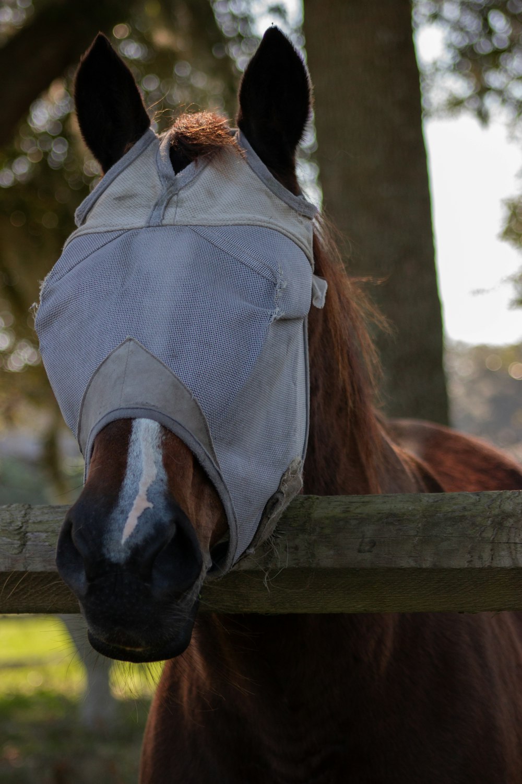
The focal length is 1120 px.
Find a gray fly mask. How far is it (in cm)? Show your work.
Position in the image: (192, 321)
Endpoints: (145, 133), (249, 546)
Apparent size = sqrt((249 - 145)^2 + (546 - 133)^2) = 426 px
Real size: about 43.0 cm
Distance = focal length * real size / apparent size = 1120 * 43.0 / 426 = 113.1 cm
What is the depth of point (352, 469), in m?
1.363
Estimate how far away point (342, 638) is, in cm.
128.2
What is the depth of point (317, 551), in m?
1.146
